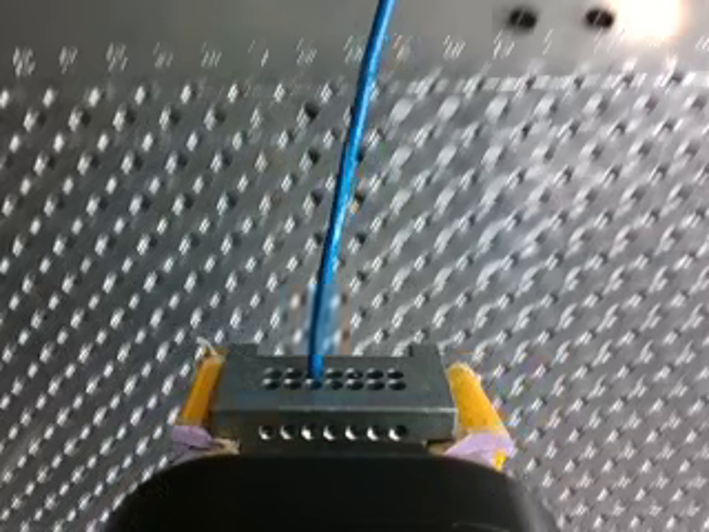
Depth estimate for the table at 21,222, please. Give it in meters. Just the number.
0.308

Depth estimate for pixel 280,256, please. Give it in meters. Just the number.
0.313

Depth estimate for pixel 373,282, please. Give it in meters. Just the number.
0.318

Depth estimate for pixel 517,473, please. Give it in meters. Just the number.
0.362

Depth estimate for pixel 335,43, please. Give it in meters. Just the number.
0.275

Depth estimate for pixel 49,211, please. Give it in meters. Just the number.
0.305

